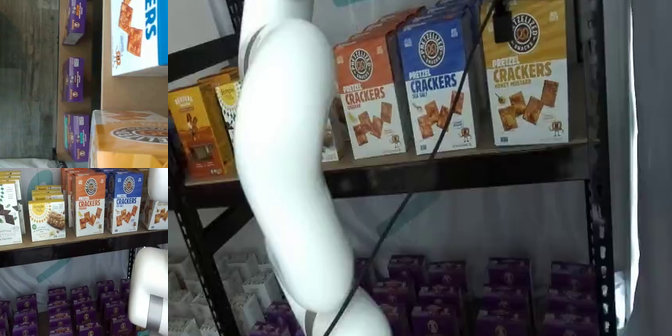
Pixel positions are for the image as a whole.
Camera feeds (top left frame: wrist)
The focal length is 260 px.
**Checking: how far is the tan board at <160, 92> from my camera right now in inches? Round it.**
The camera sees the tan board at <160, 92> at a depth of 14 in.

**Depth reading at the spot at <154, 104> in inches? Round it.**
In camera coordinates, the spot at <154, 104> has a depth of 14 in.

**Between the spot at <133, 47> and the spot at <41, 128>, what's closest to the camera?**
Between the spot at <41, 128> and the spot at <133, 47>, the nearer to the camera turns out to be the spot at <133, 47>.

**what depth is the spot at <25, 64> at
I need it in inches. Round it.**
From the viewpoint of this photo, the spot at <25, 64> is 41 in away.

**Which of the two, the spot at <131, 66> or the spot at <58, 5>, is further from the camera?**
Between the spot at <131, 66> and the spot at <58, 5>, the greater distance from the camera belongs to the spot at <58, 5>.

